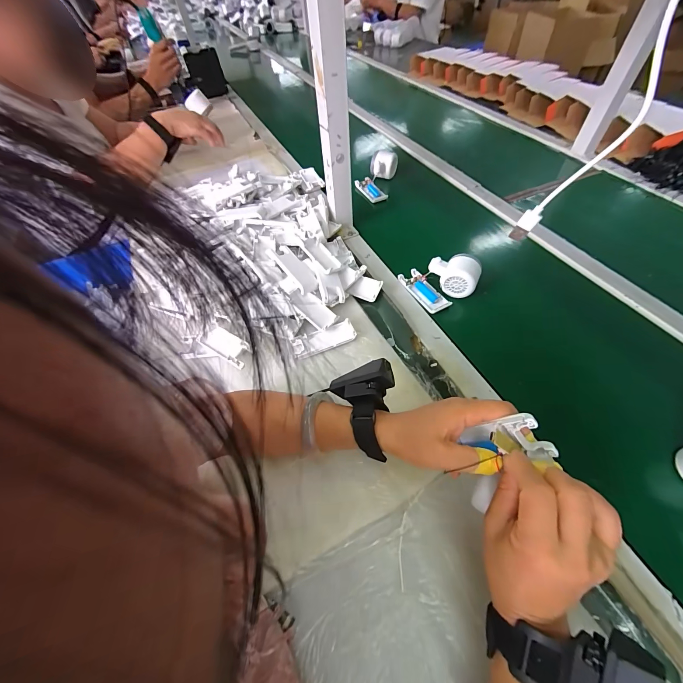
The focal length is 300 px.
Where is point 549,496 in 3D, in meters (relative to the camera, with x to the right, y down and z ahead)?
(0.144, 0.108, 0.210)

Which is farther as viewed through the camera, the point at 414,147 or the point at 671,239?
the point at 414,147

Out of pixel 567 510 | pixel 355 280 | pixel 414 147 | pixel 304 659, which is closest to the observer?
pixel 567 510

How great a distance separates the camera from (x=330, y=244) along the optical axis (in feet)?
1.94

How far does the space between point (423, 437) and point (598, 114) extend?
976mm

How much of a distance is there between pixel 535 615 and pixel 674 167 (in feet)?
3.26

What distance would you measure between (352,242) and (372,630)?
599 millimetres

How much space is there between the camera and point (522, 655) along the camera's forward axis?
0.21 m

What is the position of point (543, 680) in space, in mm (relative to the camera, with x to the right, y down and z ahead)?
(133, 223, 199)

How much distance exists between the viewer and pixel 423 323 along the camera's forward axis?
0.50 meters

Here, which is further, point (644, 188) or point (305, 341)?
point (644, 188)

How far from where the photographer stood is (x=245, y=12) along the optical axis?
1.93 meters

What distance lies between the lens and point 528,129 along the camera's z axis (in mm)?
924

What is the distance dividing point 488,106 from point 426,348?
1.09 metres

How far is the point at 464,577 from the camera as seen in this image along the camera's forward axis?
0.30 meters

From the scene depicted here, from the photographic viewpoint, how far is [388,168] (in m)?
0.75

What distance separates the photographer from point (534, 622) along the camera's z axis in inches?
8.42

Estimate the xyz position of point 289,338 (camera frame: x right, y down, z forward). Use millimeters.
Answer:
(-82, -4, 477)

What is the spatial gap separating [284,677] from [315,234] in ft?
1.84

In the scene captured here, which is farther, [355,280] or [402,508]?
[355,280]

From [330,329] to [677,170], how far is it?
0.90 m

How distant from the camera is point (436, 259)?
523mm

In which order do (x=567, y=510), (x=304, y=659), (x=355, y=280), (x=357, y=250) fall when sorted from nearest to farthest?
(x=567, y=510) → (x=304, y=659) → (x=355, y=280) → (x=357, y=250)
